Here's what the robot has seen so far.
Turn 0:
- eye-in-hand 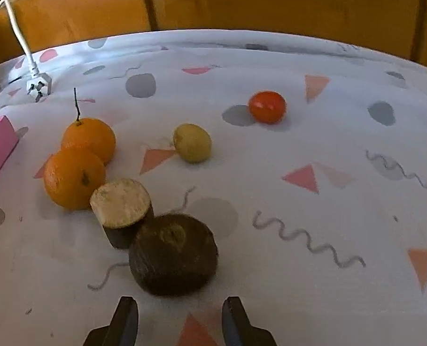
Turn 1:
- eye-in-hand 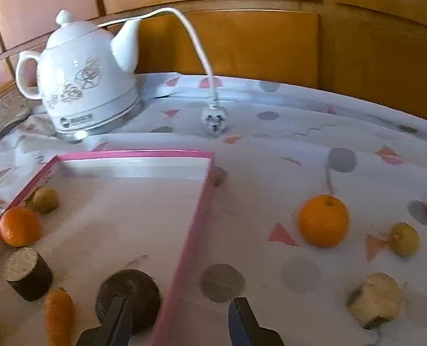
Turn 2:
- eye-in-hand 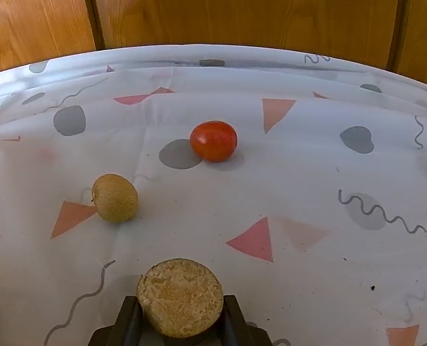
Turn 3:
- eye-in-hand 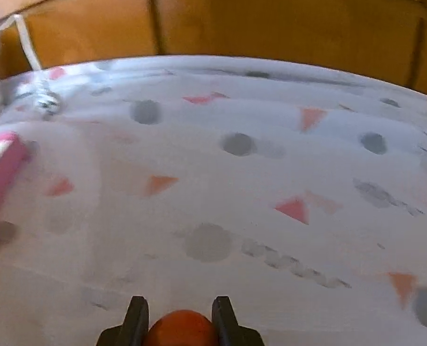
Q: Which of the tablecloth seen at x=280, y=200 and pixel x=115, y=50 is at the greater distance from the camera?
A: pixel x=115, y=50
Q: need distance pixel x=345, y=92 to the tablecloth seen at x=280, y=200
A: 9.4 in
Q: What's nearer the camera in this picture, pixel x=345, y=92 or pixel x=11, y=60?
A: pixel x=345, y=92
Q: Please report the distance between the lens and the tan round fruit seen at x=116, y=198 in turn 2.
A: 5.6 in
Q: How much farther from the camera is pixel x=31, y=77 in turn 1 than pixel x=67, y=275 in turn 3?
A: 18.6 in
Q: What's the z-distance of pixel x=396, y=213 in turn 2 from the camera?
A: 6.4 in
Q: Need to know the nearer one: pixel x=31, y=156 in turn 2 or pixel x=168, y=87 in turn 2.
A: pixel x=31, y=156 in turn 2
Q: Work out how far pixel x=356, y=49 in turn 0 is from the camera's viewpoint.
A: 13.3 in
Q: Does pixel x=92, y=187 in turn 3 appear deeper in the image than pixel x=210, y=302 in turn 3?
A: yes
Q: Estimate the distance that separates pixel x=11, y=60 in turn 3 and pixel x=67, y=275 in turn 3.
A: 19.5 in
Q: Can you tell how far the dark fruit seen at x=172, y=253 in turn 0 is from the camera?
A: 4.8 in
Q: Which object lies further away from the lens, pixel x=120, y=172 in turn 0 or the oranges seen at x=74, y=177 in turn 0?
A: pixel x=120, y=172 in turn 0
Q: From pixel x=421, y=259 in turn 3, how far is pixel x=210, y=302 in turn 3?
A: 6.1 in
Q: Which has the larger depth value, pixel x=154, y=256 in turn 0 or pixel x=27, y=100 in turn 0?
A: pixel x=27, y=100 in turn 0
